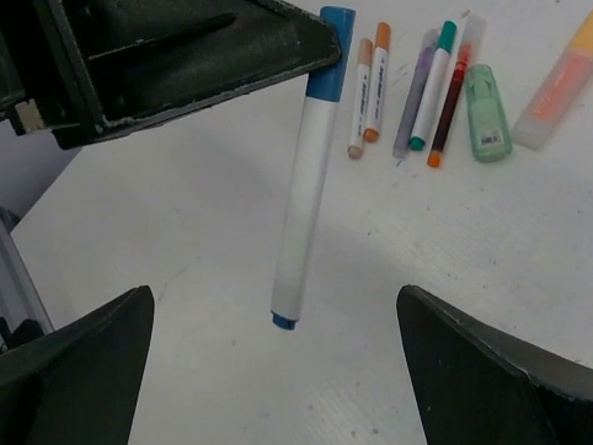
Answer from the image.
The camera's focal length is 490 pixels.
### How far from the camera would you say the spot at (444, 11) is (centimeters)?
Maybe 43.6 centimeters.

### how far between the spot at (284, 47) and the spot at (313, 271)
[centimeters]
The distance is about 26.1 centimeters.

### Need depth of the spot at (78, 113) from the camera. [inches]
5.8 inches or so.

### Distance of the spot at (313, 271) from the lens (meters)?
It's 0.397 meters away.

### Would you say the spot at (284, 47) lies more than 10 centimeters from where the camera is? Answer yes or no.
Yes

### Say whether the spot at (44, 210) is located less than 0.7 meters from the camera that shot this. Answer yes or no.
Yes

